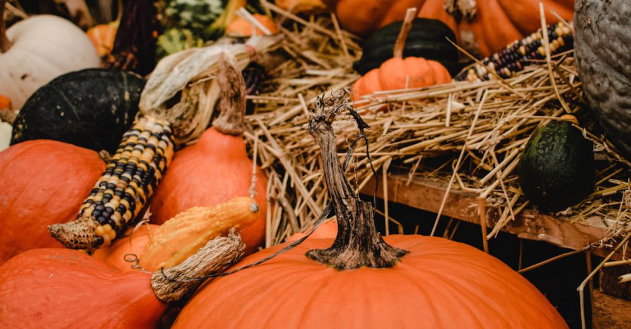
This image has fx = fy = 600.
How long is the pumpkin stem at [346, 201]?
(A) 10.4 in
(B) 21.6 in
(C) 44.9 in
(D) 5.0 in
D

Before I pick it up, is the small orange pumpkin at [215, 166] wider than 2.7 in?
(A) Yes
(B) No
A

Pick the farther one: the pumpkin stem at [346, 201] or the small orange pumpkin at [215, 166].
(A) the pumpkin stem
(B) the small orange pumpkin
B

